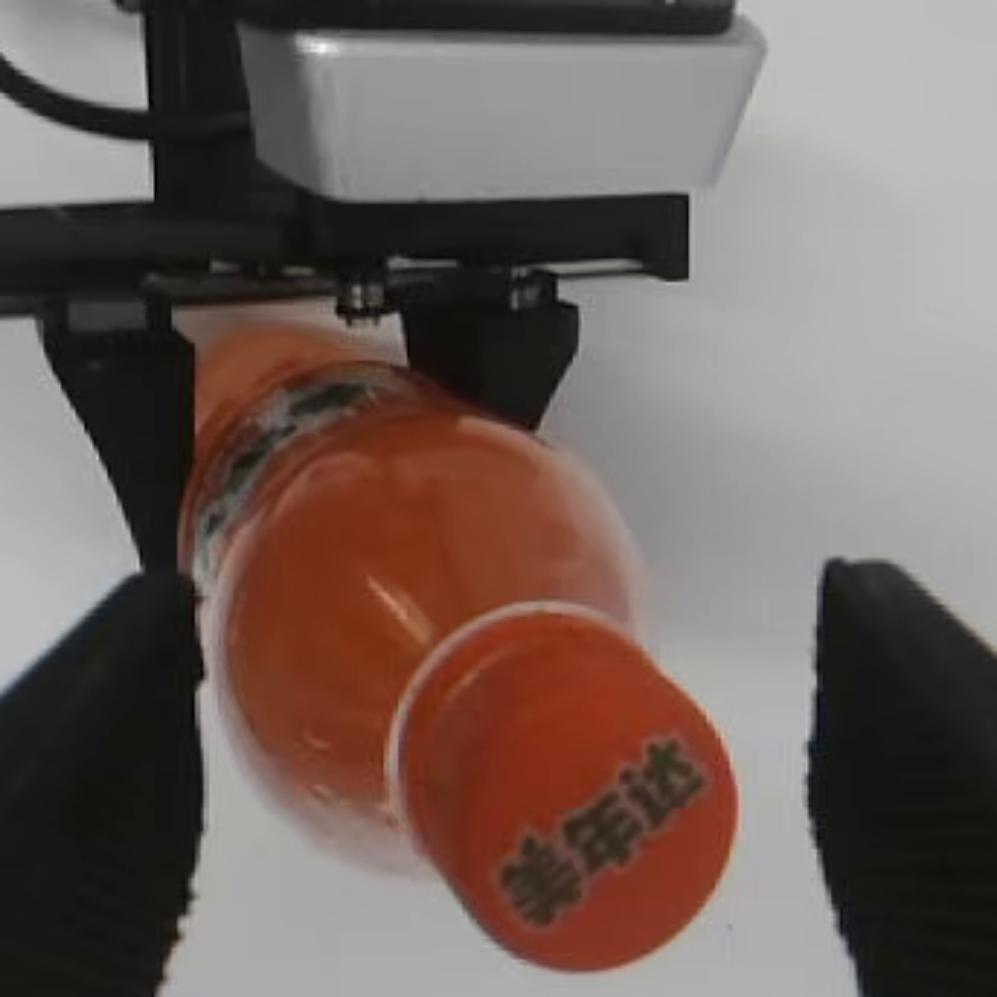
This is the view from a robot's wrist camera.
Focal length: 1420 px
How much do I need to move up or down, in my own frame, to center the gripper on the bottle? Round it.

down by 1 cm

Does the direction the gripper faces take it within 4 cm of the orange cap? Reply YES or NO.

YES

